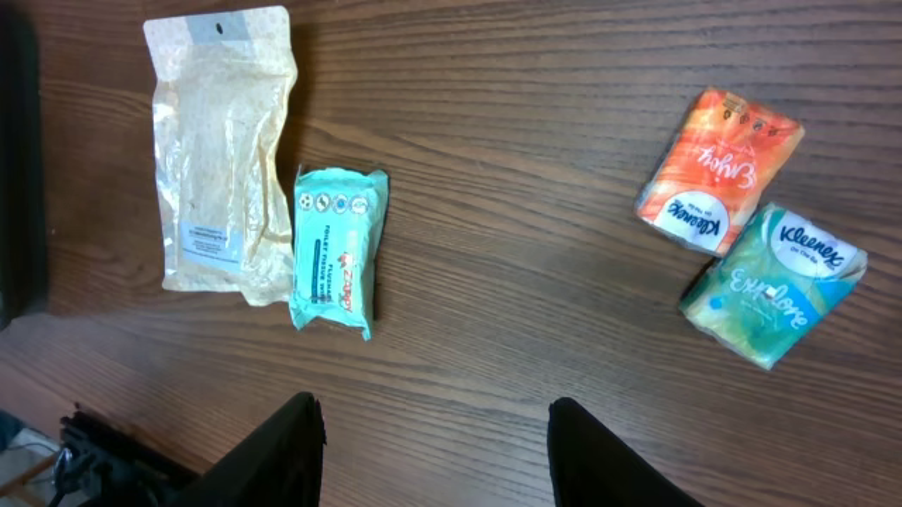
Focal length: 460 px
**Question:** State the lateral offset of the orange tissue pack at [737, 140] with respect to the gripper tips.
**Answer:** Right by 14.6 centimeters

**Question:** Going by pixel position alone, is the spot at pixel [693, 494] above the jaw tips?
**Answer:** No

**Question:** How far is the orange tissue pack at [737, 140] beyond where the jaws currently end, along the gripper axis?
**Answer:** Approx. 16.2 centimeters

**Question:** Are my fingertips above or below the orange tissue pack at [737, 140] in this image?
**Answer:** Below

